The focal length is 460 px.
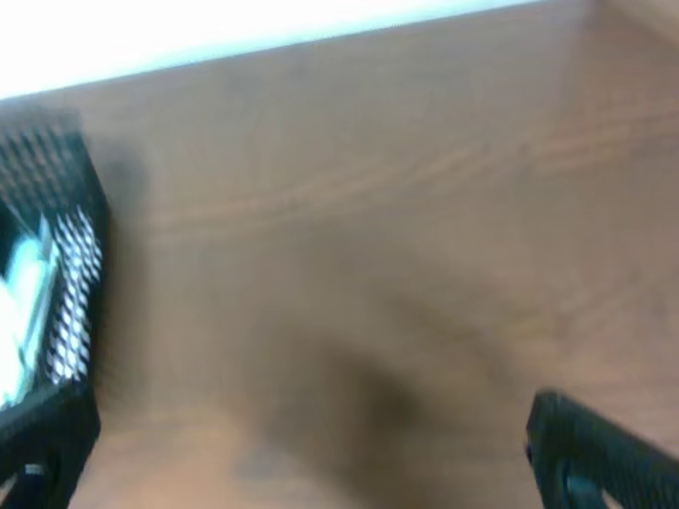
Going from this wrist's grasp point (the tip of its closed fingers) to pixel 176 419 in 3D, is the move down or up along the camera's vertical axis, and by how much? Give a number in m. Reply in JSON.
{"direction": "down", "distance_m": 0.076}

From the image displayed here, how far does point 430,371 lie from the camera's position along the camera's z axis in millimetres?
316

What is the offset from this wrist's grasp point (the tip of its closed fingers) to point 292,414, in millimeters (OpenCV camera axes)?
(-25, 71, 205)

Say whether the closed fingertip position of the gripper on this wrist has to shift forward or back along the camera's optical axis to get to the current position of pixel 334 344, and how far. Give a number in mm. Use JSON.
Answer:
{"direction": "forward", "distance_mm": 237}

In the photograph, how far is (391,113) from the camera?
1.639 ft

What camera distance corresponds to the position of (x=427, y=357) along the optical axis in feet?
1.06

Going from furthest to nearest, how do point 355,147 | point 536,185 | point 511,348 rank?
point 355,147, point 536,185, point 511,348

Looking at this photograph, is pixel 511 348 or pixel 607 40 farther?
pixel 607 40

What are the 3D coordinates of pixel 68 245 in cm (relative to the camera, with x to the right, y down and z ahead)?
(-23.3, -0.8, 37.9)

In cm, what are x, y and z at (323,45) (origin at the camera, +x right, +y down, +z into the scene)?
(-2.2, -27.5, 60.2)

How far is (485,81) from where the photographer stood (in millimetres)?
528

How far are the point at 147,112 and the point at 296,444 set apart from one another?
16.71 inches

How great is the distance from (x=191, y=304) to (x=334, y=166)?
19.3 centimetres

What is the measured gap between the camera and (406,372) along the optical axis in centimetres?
31.6

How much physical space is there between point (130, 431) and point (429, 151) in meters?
0.35

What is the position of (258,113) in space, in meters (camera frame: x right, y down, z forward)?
(-0.092, -0.159, 0.513)

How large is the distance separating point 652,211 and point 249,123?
39.0 centimetres

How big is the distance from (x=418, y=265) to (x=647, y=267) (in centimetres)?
17.1

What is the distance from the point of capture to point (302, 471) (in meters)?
0.28

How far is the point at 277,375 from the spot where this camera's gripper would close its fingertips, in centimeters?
23.2

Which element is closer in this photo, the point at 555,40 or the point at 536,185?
the point at 536,185

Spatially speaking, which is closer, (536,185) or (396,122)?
(536,185)

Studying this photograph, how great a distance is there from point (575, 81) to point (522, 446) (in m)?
0.41

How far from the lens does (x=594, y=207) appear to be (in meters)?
0.40

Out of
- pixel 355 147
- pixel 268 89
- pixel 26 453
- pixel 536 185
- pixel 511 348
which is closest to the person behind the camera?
pixel 26 453

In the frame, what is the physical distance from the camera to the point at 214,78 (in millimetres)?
567

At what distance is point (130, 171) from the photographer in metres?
0.46
